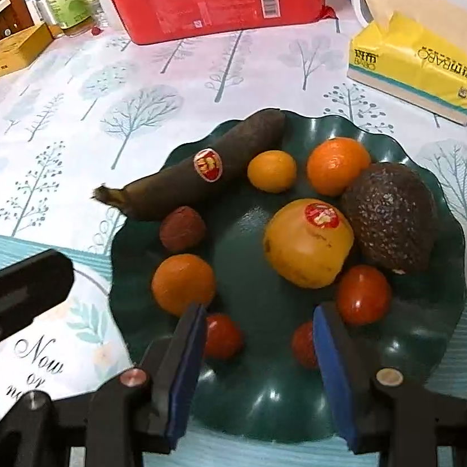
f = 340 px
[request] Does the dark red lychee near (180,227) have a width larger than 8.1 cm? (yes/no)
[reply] no
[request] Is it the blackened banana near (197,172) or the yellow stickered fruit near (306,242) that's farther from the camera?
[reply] The blackened banana, it's more distant.
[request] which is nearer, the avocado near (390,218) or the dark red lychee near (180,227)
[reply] The avocado is closer to the camera.
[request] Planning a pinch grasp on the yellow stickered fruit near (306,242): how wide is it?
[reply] About 4.9 cm, judging by the image.
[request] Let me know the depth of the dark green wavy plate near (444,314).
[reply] I'd say 17.9 cm.
